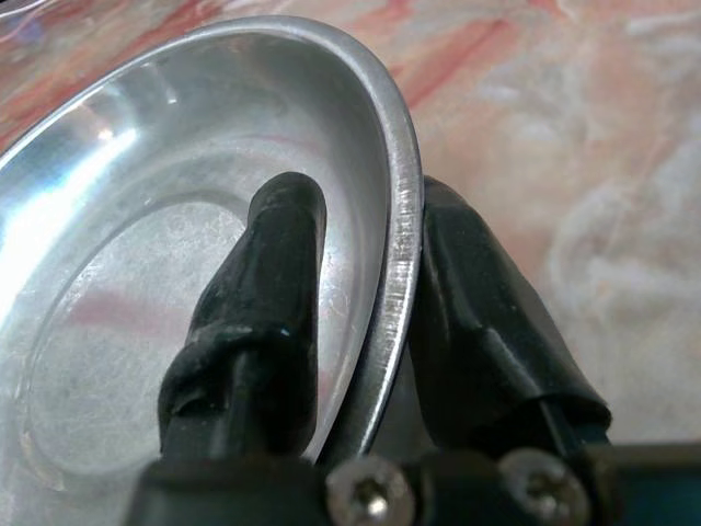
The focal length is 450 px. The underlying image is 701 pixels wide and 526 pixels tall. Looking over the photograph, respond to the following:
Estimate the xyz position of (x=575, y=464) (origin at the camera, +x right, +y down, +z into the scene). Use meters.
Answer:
(0.030, 0.027, 0.058)

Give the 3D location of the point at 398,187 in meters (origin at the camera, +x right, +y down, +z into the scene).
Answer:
(0.009, -0.013, 0.079)

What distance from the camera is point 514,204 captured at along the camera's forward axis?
0.13 metres

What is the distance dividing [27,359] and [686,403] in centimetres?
18.9

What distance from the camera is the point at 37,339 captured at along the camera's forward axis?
0.506 ft

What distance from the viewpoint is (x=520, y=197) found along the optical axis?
128 millimetres

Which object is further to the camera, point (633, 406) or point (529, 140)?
point (529, 140)

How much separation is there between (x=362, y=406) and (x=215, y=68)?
137 millimetres

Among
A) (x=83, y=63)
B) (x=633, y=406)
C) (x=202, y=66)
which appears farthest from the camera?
(x=83, y=63)

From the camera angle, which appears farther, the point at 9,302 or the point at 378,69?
the point at 9,302

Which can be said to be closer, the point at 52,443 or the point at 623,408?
the point at 623,408

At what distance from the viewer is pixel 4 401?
143 mm

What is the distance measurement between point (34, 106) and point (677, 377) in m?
0.42

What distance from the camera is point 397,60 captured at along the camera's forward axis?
0.19m

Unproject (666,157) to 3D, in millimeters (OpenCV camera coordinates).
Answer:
(88, -28, 120)

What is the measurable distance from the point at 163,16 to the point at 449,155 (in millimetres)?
364

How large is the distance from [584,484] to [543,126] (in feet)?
0.38

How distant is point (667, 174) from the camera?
0.385 feet

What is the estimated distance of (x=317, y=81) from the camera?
126 millimetres

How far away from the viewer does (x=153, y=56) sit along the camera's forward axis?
16.4 centimetres

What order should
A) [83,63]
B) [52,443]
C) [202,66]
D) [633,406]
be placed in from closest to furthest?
[633,406]
[52,443]
[202,66]
[83,63]

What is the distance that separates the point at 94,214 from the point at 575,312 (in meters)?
0.18

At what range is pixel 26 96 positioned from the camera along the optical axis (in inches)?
13.98
